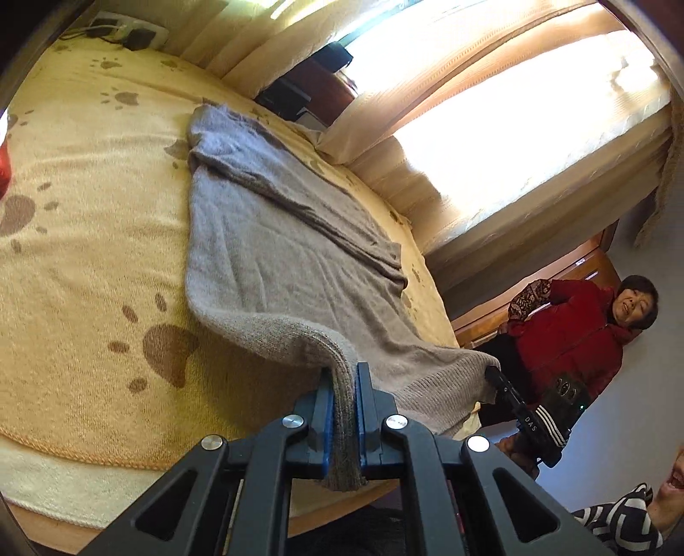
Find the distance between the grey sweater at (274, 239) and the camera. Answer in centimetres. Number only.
27
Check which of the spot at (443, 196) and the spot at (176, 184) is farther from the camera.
spot at (443, 196)
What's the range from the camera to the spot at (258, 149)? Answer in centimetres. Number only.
32
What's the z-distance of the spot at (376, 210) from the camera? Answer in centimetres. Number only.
68
